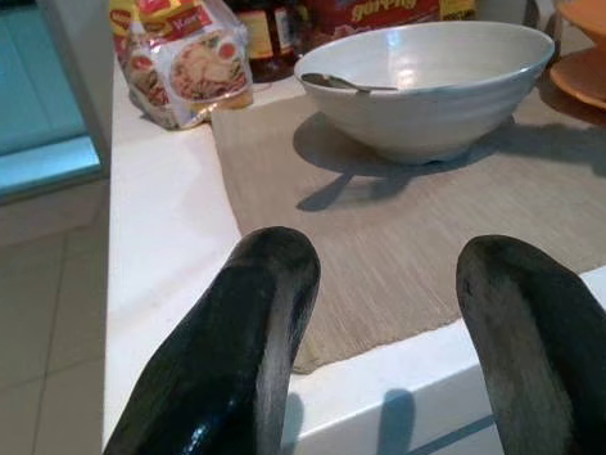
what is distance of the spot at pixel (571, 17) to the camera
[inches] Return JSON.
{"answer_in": 14.1}
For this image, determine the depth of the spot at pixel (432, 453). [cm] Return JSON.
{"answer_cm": 23.5}
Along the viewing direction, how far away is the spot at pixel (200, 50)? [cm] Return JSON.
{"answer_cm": 45.3}
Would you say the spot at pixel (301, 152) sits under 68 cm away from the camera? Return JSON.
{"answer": true}
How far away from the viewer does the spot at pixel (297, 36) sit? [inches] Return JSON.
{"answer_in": 21.5}
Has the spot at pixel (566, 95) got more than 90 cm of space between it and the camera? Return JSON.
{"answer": false}
